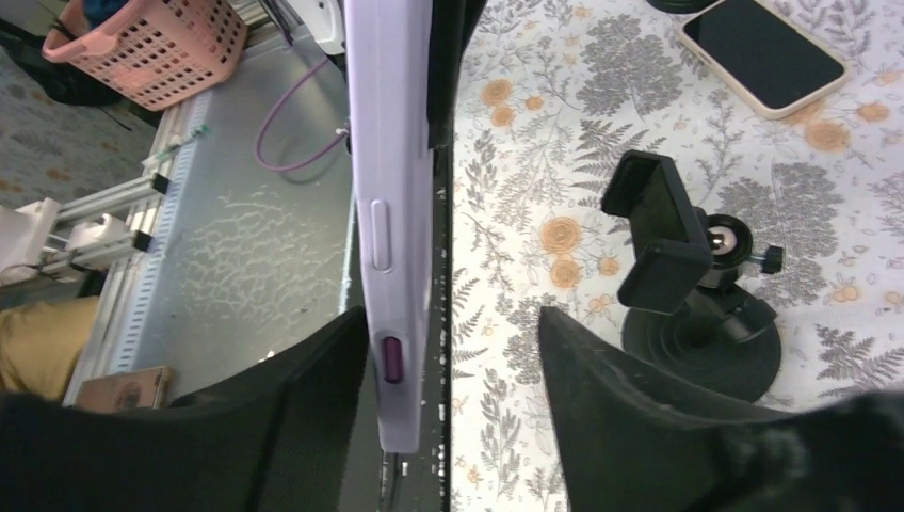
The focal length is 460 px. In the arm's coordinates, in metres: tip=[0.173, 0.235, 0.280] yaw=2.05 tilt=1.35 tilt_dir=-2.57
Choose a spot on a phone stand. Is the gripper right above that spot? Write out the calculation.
Phone stand: at (701, 331)
Spot straight below the gripper: (453, 317)
Error right in the picture: about 0.098 m
Error up in the picture: about 0.057 m (as if seen from straight overhead; perspective puts the point's pixel below the landing spot)
Picture right, in the arm's axes = (cos(yaw), sin(yaw)) = (cos(2.05), sin(2.05)) = (-0.461, 0.887)
Picture up, in the arm's axes = (-sin(yaw), cos(yaw)) = (-0.887, -0.461)
Move = error right * picture right + error up * picture up = 0.098 * (-0.461, 0.887) + 0.057 * (-0.887, -0.461) = (-0.096, 0.061) m
New position = tip + move = (0.173, 0.235) + (-0.096, 0.061) = (0.077, 0.296) m
Distance to move = sqrt((-0.096)^2 + 0.061^2) = 0.114 m
Lined up (within 0.02 m)? 0.114 >= 0.02, so no
